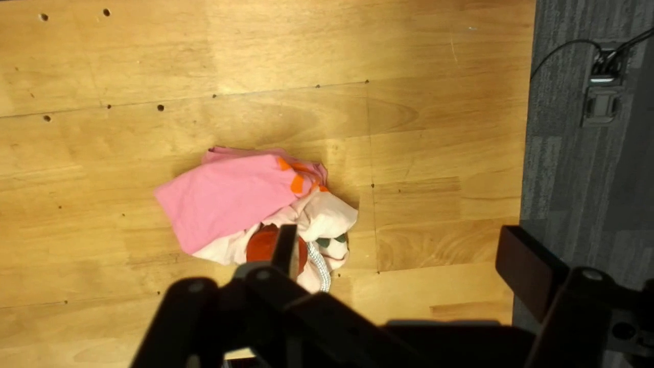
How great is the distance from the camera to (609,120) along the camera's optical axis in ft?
4.774

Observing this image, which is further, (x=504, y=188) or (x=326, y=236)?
(x=504, y=188)

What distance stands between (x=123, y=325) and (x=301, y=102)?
0.483m

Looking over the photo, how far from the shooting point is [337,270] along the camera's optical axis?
2.012 ft

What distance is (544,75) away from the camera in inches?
55.10

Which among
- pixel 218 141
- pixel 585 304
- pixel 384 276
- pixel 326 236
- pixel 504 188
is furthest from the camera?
pixel 384 276

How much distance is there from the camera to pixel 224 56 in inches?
19.84

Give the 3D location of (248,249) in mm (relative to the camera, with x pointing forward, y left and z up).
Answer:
(473, 101, -80)

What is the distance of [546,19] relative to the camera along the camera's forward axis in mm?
1339

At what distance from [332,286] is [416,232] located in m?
0.165

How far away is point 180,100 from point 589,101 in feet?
4.997

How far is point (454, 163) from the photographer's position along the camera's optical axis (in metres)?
0.560

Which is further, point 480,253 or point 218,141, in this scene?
point 480,253

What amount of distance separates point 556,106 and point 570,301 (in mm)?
1600

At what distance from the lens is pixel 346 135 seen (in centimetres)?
54.2

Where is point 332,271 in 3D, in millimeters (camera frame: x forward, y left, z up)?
(612, -7, -140)

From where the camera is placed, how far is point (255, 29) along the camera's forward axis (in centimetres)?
49.4

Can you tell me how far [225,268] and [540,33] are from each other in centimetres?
137.5

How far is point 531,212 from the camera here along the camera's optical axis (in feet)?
5.150

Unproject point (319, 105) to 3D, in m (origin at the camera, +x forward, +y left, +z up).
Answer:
(0.528, 0.013, 0.114)

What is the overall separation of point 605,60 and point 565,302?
66.37 inches

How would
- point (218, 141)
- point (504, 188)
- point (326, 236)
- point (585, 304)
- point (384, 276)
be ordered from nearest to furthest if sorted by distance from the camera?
point (585, 304) < point (326, 236) < point (218, 141) < point (504, 188) < point (384, 276)

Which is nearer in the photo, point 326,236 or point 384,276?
point 326,236
